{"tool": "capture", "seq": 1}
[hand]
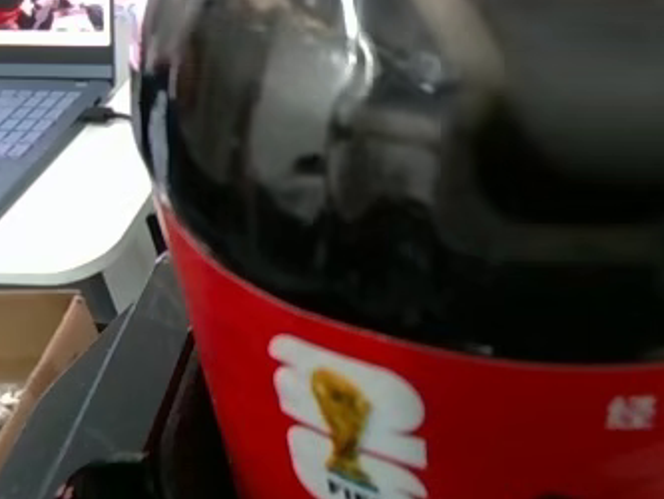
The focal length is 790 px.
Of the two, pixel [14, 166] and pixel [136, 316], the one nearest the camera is pixel [136, 316].
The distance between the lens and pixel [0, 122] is seventy centimetres.
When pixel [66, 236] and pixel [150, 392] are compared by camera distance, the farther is pixel [66, 236].
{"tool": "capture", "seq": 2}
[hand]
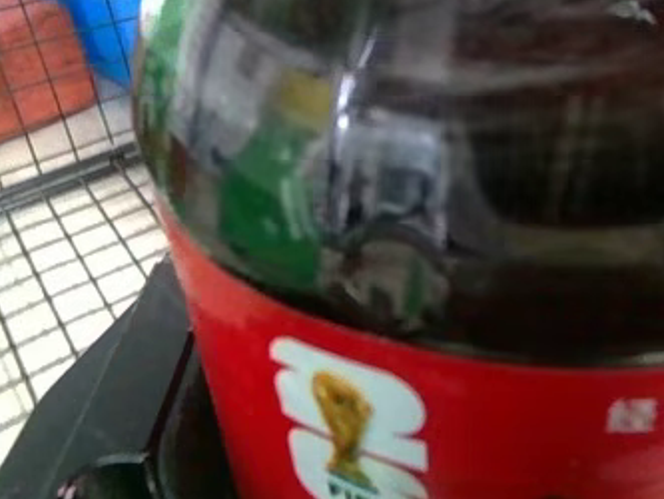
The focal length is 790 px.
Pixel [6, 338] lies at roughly twenty-three centimetres from the camera.
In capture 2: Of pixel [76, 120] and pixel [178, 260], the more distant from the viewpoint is pixel [76, 120].
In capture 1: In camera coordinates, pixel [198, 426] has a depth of seven centimetres.
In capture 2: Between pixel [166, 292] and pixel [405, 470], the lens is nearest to pixel [405, 470].
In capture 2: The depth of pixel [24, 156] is thirty centimetres.
